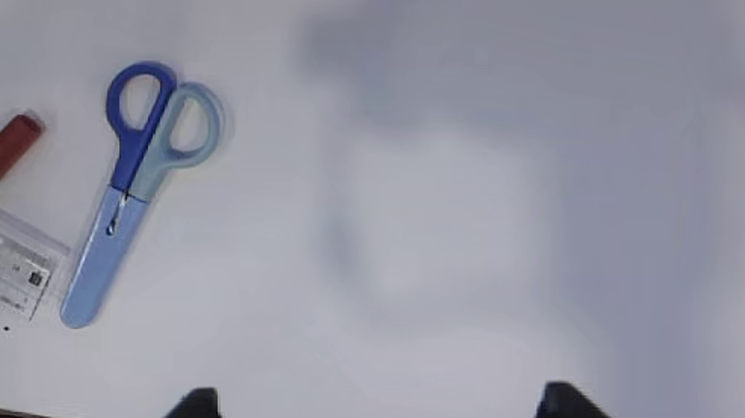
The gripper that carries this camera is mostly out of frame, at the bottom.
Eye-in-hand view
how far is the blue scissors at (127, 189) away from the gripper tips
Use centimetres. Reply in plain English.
The fingertips are 23 cm from the blue scissors at (127, 189).

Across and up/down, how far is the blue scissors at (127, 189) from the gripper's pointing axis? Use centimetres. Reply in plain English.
To line the gripper up with the blue scissors at (127, 189) in its own frame, it should move 10 cm left and 4 cm down.

